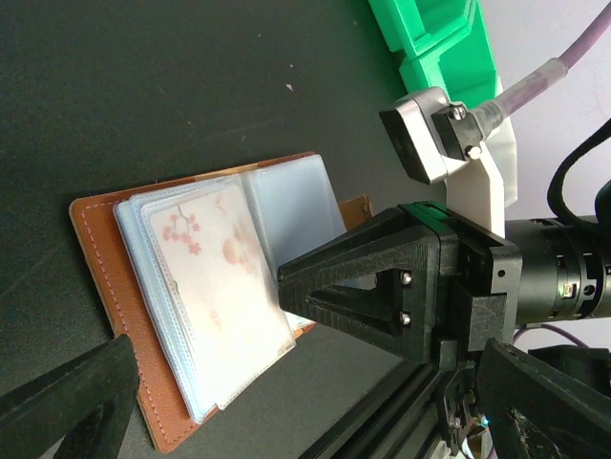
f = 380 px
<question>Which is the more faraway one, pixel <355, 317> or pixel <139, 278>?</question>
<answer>Pixel <355, 317></answer>
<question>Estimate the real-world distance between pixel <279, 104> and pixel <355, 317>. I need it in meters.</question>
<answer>0.143m</answer>
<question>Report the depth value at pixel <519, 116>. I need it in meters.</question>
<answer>0.660m</answer>
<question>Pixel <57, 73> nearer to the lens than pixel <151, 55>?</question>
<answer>Yep</answer>
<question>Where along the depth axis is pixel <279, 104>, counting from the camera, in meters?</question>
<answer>0.241m</answer>
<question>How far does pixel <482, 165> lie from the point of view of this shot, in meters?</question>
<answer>0.163m</answer>
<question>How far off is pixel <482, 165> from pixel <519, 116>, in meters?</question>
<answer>0.608m</answer>
